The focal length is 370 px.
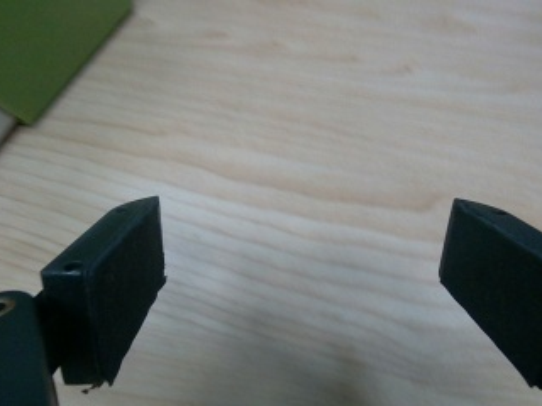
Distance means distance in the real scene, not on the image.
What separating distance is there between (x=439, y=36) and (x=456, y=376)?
0.220 metres

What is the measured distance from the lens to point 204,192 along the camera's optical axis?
6.37 inches

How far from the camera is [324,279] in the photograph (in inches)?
5.55

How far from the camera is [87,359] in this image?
0.214 feet

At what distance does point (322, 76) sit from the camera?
0.215 m

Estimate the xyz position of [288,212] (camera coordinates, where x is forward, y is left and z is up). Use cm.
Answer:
(15.8, -0.8, -0.4)

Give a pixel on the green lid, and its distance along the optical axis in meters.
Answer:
(9,43), 0.152 meters

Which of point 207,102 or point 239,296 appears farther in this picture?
point 207,102

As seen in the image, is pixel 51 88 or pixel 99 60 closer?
pixel 51 88

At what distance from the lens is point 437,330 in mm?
132

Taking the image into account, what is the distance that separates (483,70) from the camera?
0.229 metres

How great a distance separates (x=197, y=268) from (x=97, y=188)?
0.060m

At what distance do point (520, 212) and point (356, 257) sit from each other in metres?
0.082

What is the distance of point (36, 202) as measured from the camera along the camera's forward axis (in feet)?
0.503

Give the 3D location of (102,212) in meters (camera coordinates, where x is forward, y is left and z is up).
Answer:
(0.152, 0.070, -0.004)

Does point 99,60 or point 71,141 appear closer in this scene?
point 71,141

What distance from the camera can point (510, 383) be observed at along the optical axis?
12.4 cm

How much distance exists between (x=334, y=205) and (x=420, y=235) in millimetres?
38
